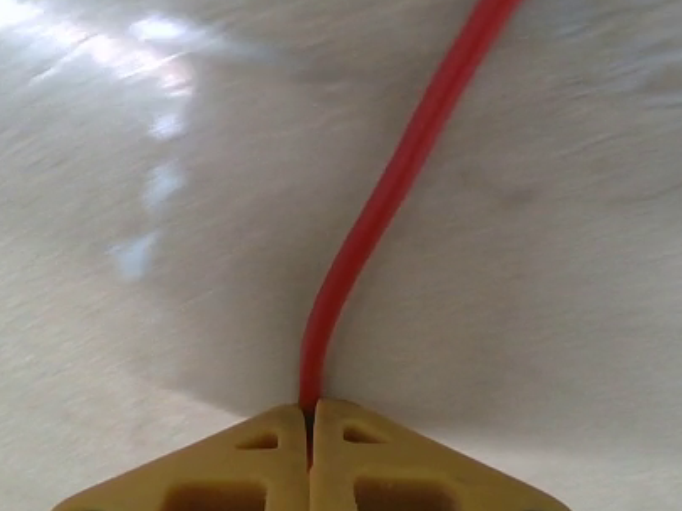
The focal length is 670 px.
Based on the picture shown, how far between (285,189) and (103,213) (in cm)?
2.3

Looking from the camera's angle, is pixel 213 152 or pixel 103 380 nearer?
pixel 213 152

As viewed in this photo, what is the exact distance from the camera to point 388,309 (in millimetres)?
84

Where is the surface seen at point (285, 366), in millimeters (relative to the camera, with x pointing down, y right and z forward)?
(15, -8, 92)

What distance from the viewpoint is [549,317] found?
0.083 metres

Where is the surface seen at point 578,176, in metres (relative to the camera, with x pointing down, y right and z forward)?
(-0.008, 0.025, 0.070)

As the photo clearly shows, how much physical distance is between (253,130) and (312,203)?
11mm

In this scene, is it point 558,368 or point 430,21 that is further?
point 558,368

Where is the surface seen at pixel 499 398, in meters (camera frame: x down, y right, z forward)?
(0.019, 0.021, 0.093)

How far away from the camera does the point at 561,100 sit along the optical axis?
0.065 m

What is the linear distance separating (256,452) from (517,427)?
39 millimetres

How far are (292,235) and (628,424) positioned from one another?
5.4 centimetres

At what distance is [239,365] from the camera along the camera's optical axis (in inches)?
3.67

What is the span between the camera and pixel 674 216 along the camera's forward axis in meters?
0.072

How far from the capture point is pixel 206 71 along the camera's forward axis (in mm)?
66

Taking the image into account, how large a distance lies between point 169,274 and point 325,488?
32 mm

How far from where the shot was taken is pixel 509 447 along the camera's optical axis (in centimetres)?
9.9

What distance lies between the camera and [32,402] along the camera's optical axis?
0.103m

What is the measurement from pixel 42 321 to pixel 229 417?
0.030 m

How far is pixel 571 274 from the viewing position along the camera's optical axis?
0.256 ft

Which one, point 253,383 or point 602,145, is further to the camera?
point 253,383
